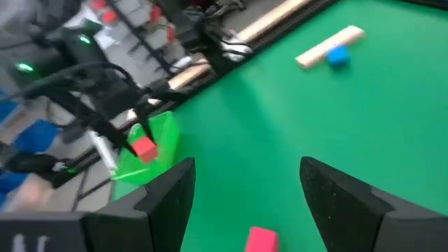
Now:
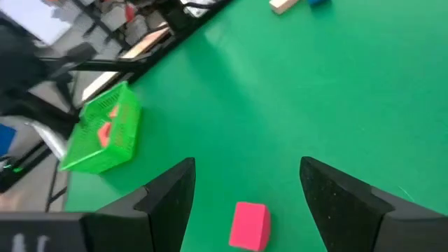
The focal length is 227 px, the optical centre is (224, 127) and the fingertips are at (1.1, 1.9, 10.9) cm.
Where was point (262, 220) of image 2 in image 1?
[273, 245]
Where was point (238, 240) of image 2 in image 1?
out of view
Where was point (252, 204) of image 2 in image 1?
[264, 229]
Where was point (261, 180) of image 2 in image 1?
[274, 211]
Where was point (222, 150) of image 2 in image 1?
[245, 181]
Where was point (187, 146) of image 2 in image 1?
[216, 173]
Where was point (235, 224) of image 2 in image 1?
[250, 244]
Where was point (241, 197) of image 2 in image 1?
[256, 224]
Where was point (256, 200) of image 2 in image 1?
[269, 227]
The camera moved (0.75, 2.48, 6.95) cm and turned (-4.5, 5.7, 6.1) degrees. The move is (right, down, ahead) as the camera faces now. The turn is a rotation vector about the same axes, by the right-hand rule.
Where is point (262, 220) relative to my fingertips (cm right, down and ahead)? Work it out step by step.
Match in image 1: (273, 245)
Lens distortion: small
With the camera's turn undone = (273, 245) rotated by (4.5, -5.7, -6.1) degrees = (259, 217)
Parallax in x = 259 - 262 = -3 px, too small to triangulate
Depth by eye ≈ 19.8 cm
Right of the camera = (x - centre x) * depth / focal length = (262 - 224) * 19.8 / 227 = 3.3 cm
Down from the camera = (y - centre y) * depth / focal length = (220 - 127) * 19.8 / 227 = 8.1 cm
Offset = (right, down, depth) - fingertips = (3.3, 8.1, 19.8) - (1.1, 1.9, 10.9) = (2.2, 6.2, 8.9) cm
Is that point where the fingertips would close? no
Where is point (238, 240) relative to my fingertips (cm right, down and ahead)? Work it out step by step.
Match in image 1: out of view, so can't triangulate
Depth by eye ≈ 19.9 cm
Right of the camera = (x - centre x) * depth / focal length = (238 - 224) * 19.9 / 227 = 1.2 cm
Down from the camera = (y - centre y) * depth / focal length = (240 - 127) * 19.9 / 227 = 9.9 cm
Offset = (right, down, depth) - fingertips = (1.2, 9.9, 19.9) - (1.1, 1.9, 10.9) = (0.1, 8.0, 9.0) cm
Is that point where the fingertips would close? no
